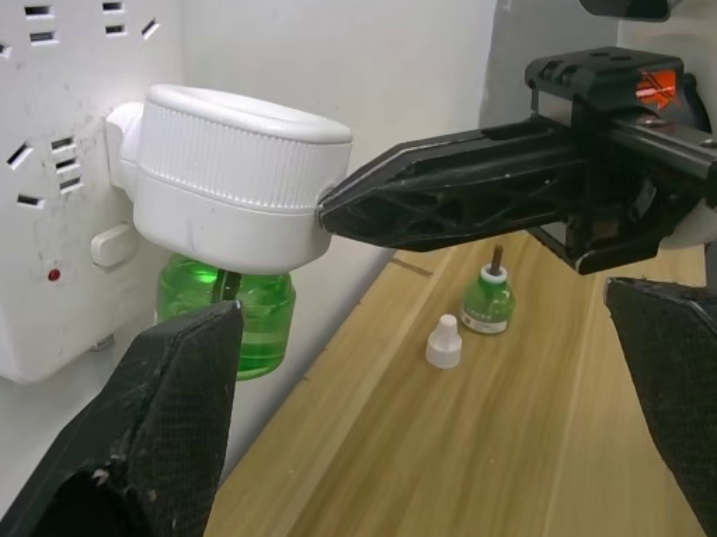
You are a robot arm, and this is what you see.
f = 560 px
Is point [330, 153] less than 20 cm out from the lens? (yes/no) yes
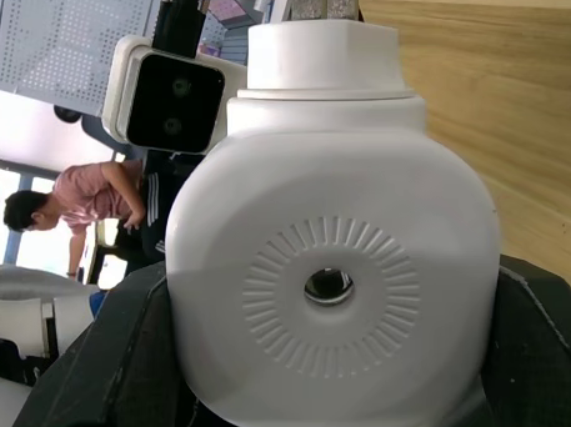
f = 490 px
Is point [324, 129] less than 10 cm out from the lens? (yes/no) yes
